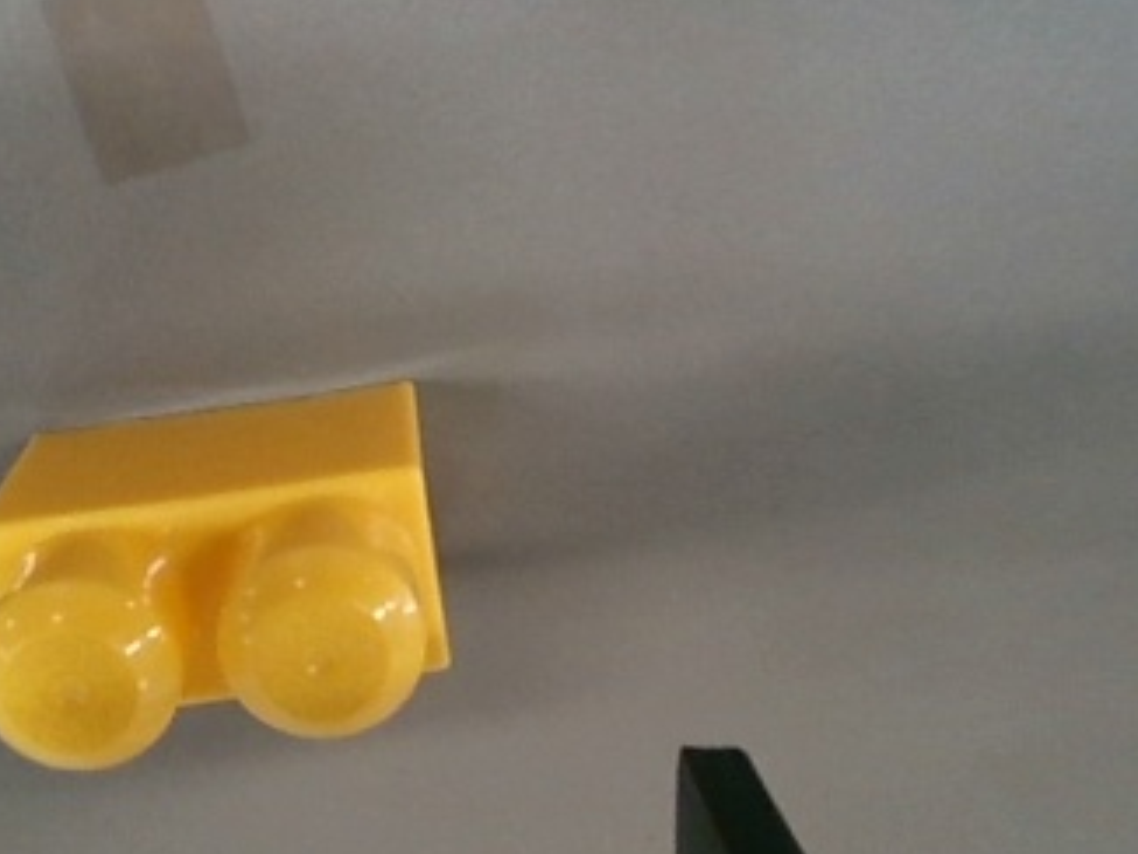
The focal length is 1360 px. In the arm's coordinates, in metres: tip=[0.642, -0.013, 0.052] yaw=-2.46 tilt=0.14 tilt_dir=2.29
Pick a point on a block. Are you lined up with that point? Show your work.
Block: at (173, 565)
Going straight down, the gripper lands at: (286, 744)
Error right in the picture ≈ -0.015 m
Error up in the picture ≈ 0.018 m
Picture right, in the arm's axes = (cos(yaw), sin(yaw)) = (cos(-2.46), sin(-2.46)) = (-0.777, -0.630)
Picture up, in the arm's axes = (-sin(yaw), cos(yaw)) = (0.630, -0.777)
Move = error right × picture right + error up × picture up = -0.015 × (-0.777, -0.630) + 0.018 × (0.630, -0.777) = (0.023, -0.005) m
Goal = tip + move = (0.642, -0.013) + (0.023, -0.005) = (0.665, -0.018) m
Length of the move = √(0.023² + (-0.005)²) = 0.024 m
Lined up (within 0.02 m)? 0.024 ≥ 0.02, so no
